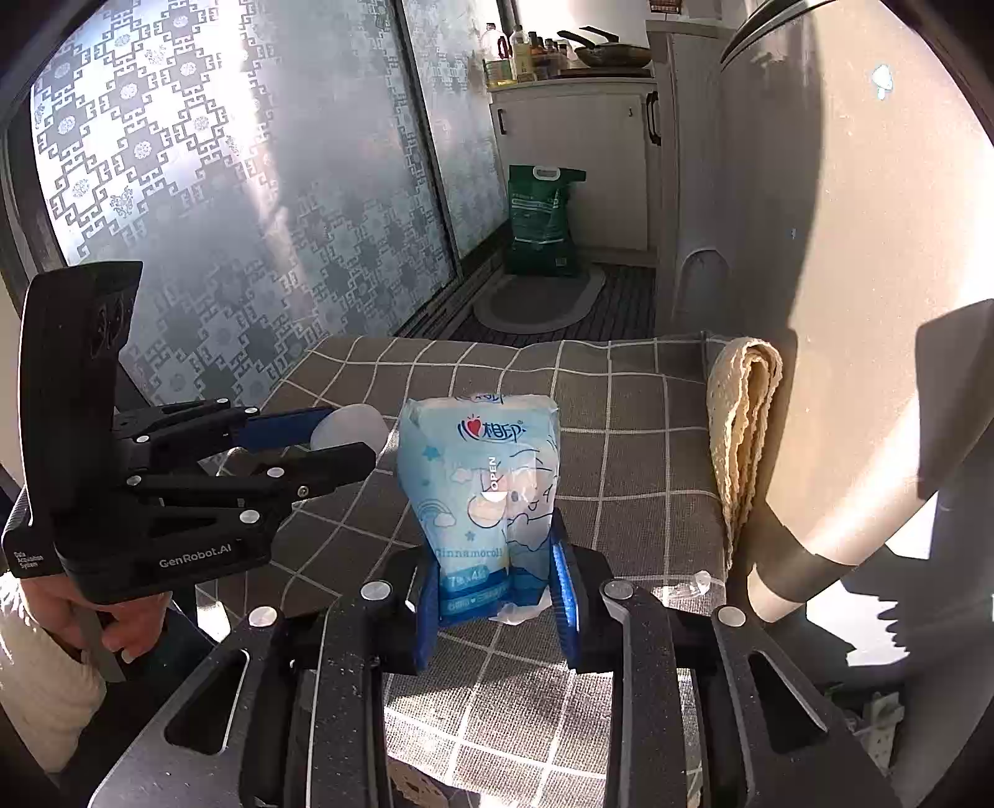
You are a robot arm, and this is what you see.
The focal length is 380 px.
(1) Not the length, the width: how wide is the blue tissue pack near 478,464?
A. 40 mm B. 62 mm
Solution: A
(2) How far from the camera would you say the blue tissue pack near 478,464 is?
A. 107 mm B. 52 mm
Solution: A
